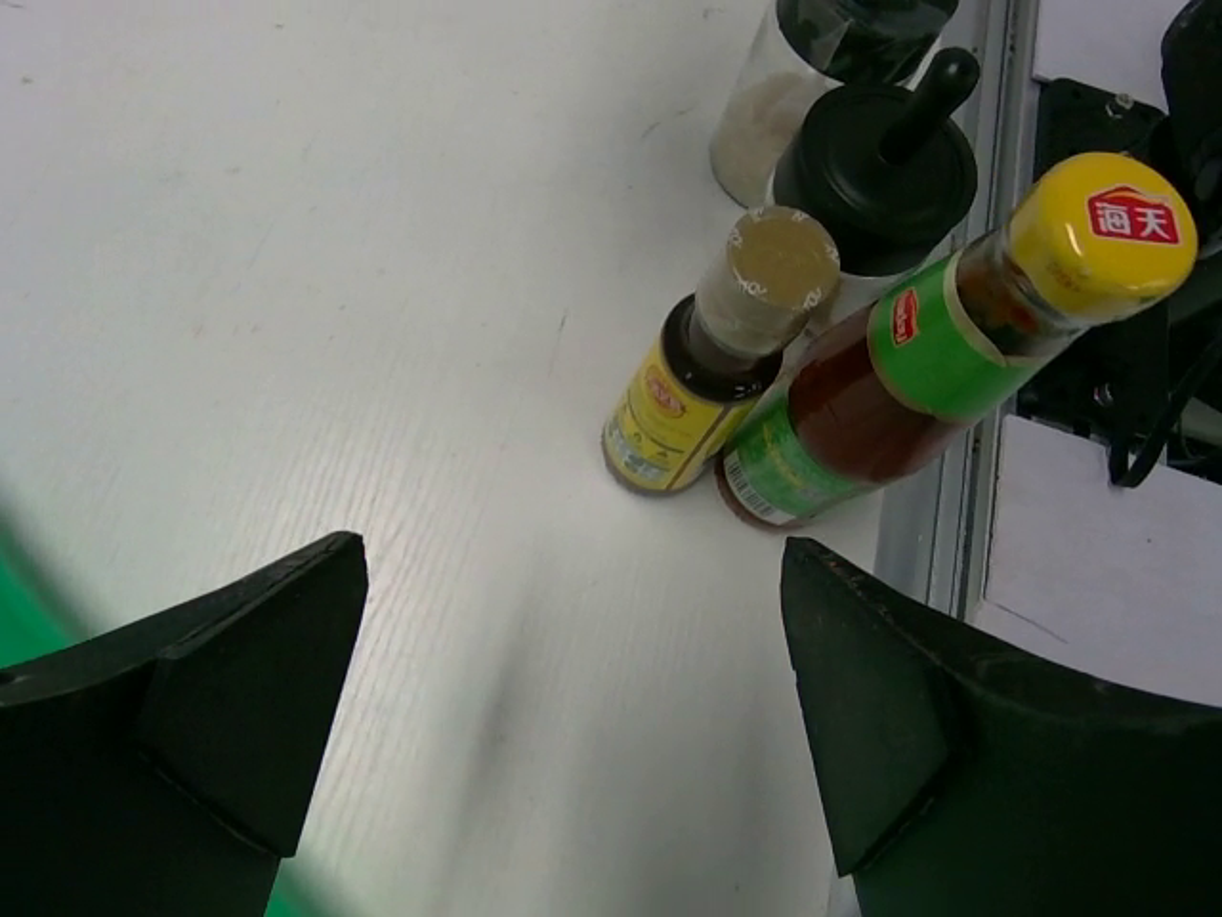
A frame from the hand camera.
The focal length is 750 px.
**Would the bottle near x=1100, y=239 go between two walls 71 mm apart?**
yep

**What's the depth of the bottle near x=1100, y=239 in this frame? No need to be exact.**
6 in.

